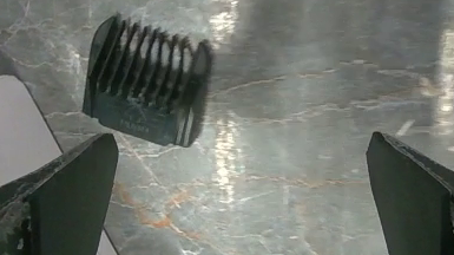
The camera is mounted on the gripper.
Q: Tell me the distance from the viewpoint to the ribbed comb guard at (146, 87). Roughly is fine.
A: 18 centimeters
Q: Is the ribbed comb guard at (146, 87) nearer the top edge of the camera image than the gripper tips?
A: Yes
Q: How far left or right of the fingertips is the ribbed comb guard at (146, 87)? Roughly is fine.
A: Left by 4 centimeters
